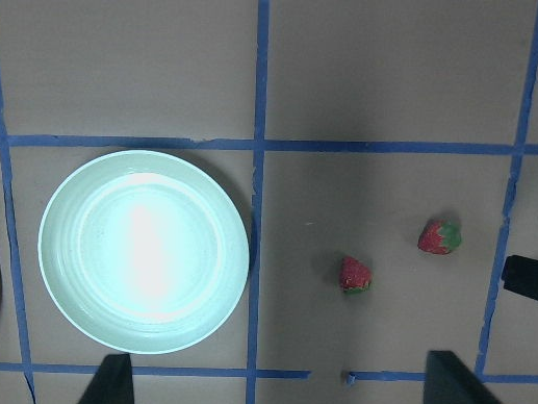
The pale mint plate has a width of 0.195 meters.
